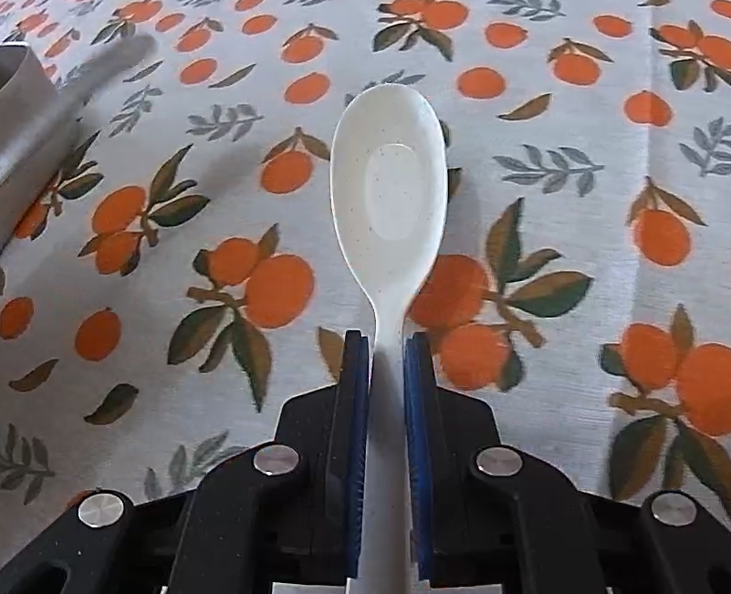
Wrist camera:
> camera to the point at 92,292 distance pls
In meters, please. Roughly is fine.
0.20 meters.
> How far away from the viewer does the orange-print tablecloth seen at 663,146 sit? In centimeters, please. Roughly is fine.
18 centimeters.
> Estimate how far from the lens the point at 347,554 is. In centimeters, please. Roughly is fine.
7 centimeters.
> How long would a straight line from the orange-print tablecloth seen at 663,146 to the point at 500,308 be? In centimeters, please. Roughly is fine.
9 centimeters.
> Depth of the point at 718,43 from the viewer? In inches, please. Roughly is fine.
8 inches.
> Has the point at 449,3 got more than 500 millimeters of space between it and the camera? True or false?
False.
